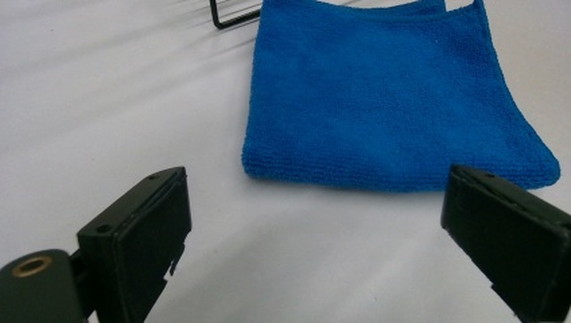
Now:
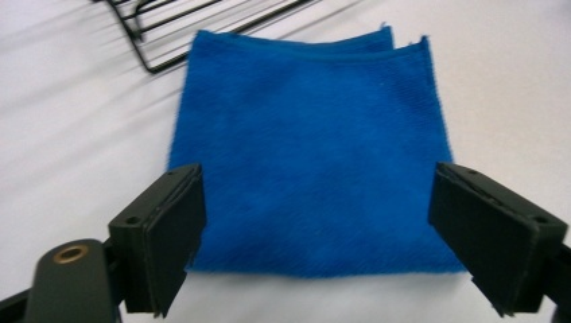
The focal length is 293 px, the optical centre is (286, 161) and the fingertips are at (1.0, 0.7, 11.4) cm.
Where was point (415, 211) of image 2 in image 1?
[484, 137]
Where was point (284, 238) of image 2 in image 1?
[368, 153]
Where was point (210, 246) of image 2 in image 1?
[301, 154]
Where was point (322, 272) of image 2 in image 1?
[407, 182]
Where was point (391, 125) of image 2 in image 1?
[449, 73]
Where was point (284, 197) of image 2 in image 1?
[362, 122]
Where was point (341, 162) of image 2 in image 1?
[408, 98]
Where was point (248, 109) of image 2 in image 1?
[318, 54]
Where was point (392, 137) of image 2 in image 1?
[452, 82]
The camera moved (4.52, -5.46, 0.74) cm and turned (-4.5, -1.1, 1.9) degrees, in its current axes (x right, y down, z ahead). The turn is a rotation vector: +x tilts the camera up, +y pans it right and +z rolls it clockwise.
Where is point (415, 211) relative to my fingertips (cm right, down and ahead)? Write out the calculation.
Match in image 1: (484, 137)
Lens distortion: small
Corrected for the turn = (484, 137) rotated by (4.5, 1.1, -1.9) degrees = (493, 106)
Shift in y = 106 - 211 = -105 px
Pixels from centre = 106 - 161 = -55 px
Depth = (focal length * move down - pixels from centre * move ahead) / shift = (293 * (-5.46) - (-55) * 0.74) / (-105) = (-1599.78 - (-40.7)) / (-105) = -1559.08 / (-105) = 14.8 cm
Right of the camera = (x - centre x) * depth / focal length = (415 - 286) * 14.8 / 293 = 6.5 cm
Down from the camera = (y - centre y) * depth / focal length = (211 - 161) * 14.8 / 293 = 2.5 cm
Offset = (right, down, depth) - fingertips = (6.5, 2.5, 14.8) - (1.0, 0.7, 11.4) = (5.5, 1.8, 3.4) cm
Would closing now pinch that exact spot? no
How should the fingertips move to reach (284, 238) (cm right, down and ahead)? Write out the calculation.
Match in image 1: (368, 153)
Lens distortion: small
Corrected for the turn = (368, 153) rotated by (4.5, 1.1, -1.9) degrees = (374, 127)
Shift in y = 127 - 238 = -111 px
Pixels from centre = 127 - 161 = -34 px
Depth = (focal length * move down - pixels from centre * move ahead) / shift = (293 * (-5.46) - (-34) * 0.74) / (-111) = (-1599.78 - (-25.16)) / (-111) = -1574.62 / (-111) = 14.2 cm
Right of the camera = (x - centre x) * depth / focal length = (284 - 286) * 14.2 / 293 = -0.1 cm
Down from the camera = (y - centre y) * depth / focal length = (238 - 161) * 14.2 / 293 = 3.7 cm
Offset = (right, down, depth) - fingertips = (-0.1, 3.7, 14.2) - (1.0, 0.7, 11.4) = (-1.1, 3.0, 2.8) cm
Would closing now pinch that exact spot? no
